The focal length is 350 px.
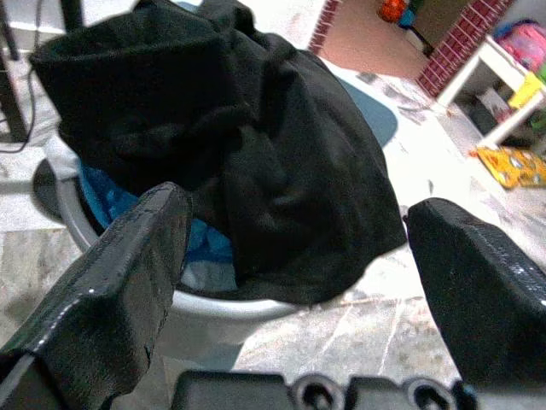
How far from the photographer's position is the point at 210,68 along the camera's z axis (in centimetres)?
23.7

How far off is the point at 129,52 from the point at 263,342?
2.589ft

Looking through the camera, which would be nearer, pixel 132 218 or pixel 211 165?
pixel 132 218

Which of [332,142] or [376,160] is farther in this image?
[376,160]

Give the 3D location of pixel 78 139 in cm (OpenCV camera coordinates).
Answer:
(-15.0, -4.8, 26.5)

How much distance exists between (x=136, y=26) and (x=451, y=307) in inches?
13.49

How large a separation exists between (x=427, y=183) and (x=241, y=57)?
138.1 cm

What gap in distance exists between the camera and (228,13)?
1.029 feet

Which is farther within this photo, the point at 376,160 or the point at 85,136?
the point at 376,160

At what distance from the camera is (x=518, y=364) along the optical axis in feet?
0.202

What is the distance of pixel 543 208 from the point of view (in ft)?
5.403

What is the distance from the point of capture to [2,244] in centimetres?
82.3

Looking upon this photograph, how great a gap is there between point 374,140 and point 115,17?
28.9 cm

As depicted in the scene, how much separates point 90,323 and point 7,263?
0.955 m

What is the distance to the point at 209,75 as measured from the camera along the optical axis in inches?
9.44

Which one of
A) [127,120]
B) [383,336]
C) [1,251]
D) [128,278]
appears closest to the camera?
[128,278]

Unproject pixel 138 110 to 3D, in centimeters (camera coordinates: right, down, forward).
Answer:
(-9.6, -6.6, 24.6)

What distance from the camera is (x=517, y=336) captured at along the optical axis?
2.40 inches

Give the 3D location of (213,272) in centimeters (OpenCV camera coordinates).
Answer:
(-6.2, 7.3, 36.0)

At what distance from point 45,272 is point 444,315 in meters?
0.936

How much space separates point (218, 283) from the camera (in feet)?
1.197

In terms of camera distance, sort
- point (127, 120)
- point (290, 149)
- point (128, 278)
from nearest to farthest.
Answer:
1. point (128, 278)
2. point (127, 120)
3. point (290, 149)

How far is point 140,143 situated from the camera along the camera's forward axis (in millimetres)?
256
